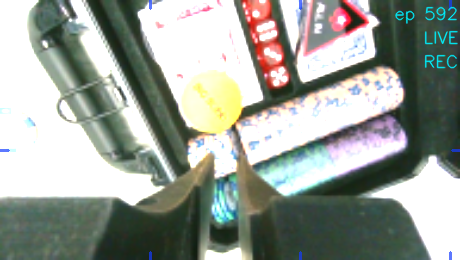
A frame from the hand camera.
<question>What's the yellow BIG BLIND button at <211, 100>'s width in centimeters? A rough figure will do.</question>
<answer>5 cm</answer>
